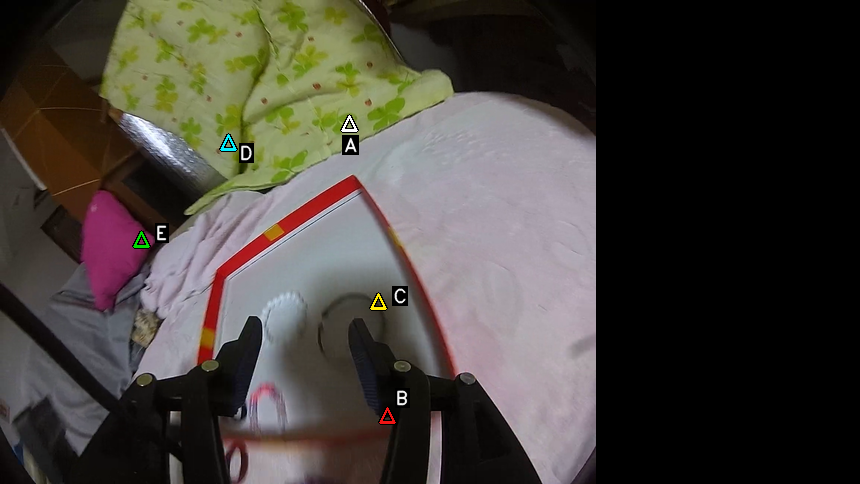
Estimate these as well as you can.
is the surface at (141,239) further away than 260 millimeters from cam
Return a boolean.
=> true
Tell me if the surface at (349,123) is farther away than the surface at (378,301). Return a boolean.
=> true
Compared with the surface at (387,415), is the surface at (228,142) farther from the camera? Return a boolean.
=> true
